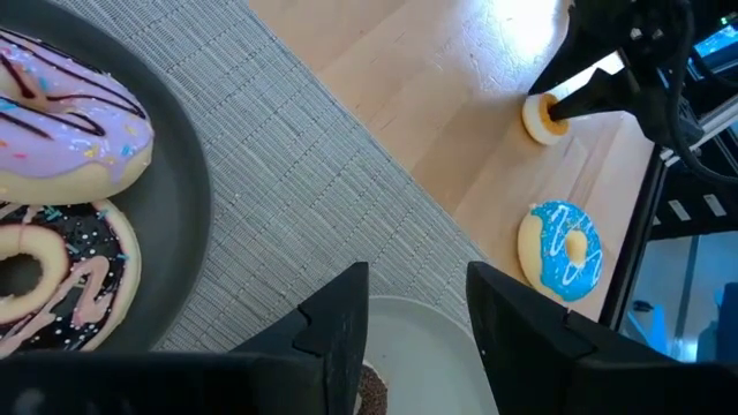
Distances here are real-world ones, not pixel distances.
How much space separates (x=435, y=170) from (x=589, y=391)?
9.56 inches

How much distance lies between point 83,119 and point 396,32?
0.753ft

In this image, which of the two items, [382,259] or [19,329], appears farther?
[382,259]

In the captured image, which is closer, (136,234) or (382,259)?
(136,234)

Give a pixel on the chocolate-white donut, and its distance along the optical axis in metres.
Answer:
[46, 271], 0.141 metres

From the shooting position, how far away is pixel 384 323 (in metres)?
0.23

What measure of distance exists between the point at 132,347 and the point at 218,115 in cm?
12.8

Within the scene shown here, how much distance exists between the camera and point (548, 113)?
1.141 ft

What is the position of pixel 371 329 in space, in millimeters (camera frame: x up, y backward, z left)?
(-72, -228, 0)

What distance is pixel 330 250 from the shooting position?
230 millimetres

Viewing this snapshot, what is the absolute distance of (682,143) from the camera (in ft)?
0.86

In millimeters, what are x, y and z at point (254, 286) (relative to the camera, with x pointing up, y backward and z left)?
(-41, -204, 65)

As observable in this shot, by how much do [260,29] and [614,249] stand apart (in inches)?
15.22

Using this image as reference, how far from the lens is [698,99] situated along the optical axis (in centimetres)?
50.0

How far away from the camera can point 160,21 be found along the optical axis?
0.689 ft

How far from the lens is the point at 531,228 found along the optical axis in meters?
0.30

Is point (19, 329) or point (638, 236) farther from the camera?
point (638, 236)

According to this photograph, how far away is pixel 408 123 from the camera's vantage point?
28.3 cm
